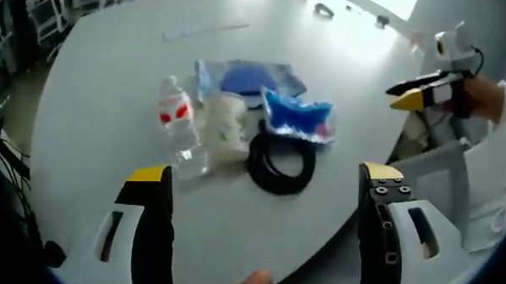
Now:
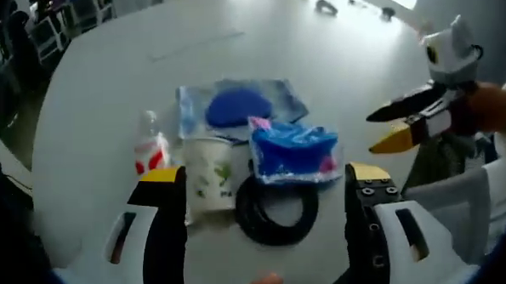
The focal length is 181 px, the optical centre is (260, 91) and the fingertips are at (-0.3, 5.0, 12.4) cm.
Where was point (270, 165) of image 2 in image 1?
[279, 122]
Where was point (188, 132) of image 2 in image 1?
[206, 96]
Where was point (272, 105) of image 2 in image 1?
[276, 82]
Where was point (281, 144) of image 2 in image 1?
[289, 106]
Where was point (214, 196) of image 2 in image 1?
[235, 139]
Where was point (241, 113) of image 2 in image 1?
[251, 85]
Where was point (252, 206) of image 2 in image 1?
[261, 158]
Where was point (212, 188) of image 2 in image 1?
[233, 132]
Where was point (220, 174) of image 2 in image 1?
[239, 122]
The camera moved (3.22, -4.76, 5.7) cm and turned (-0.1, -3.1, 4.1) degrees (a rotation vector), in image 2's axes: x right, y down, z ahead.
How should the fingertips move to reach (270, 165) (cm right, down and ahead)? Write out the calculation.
Match in image 1: (279, 122)
Lens distortion: too large to triangulate
Estimated depth ≈ 20.4 cm
Right of the camera ≈ 1.1 cm
Down from the camera ≈ 9.0 cm
From the fingertips = (right, down, depth) − fingertips = (1.1, 9.0, 20.4) − (-0.3, 5.0, 12.4) = (1.4, 4.0, 8.0) cm
Would the fingertips close on that exact spot? no
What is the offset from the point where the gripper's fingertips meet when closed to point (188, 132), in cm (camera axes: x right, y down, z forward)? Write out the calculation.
Match in image 1: (206, 96)
Lens distortion: too large to triangulate
Estimated depth ≈ 26.1 cm
Right of the camera ≈ -11.3 cm
Down from the camera ≈ 6.4 cm
From the fingertips = (right, down, depth) − fingertips = (-11.3, 6.4, 26.1) − (-0.3, 5.0, 12.4) = (-11.0, 1.4, 13.7) cm
Would the fingertips close on that exact spot? no
